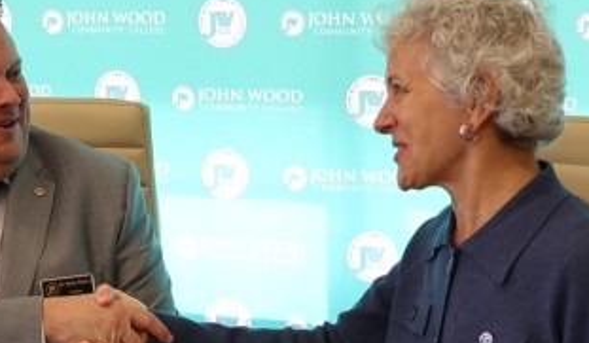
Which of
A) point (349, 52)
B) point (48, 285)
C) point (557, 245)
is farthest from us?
point (349, 52)

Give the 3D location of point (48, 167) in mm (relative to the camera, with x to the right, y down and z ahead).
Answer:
(-447, -7, 2633)

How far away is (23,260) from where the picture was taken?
2.54 metres

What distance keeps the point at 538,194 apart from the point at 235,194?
6.20ft

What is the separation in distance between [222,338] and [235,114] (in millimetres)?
1580

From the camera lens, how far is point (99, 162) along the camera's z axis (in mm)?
2675

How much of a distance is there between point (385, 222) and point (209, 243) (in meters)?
0.51

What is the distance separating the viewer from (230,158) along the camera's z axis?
3.96 meters

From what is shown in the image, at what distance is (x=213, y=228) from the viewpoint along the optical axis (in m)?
4.01

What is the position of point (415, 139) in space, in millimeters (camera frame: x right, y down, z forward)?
(183, -49, 2200)

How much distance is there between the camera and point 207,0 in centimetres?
394

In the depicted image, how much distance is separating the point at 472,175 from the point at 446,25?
0.23 meters

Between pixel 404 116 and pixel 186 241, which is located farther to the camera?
pixel 186 241

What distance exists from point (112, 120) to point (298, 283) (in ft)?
3.99

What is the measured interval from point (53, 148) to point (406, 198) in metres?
1.38

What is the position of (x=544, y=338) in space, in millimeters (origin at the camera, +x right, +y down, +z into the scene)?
(349, 233, 2029)

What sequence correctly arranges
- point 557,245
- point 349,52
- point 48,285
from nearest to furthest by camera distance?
1. point 557,245
2. point 48,285
3. point 349,52

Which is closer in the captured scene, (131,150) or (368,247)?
(131,150)

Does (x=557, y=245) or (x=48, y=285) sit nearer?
(x=557, y=245)

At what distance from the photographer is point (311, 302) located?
12.9 ft

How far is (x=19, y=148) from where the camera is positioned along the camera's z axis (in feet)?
8.36

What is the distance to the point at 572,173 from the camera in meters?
2.48

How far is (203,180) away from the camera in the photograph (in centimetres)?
399
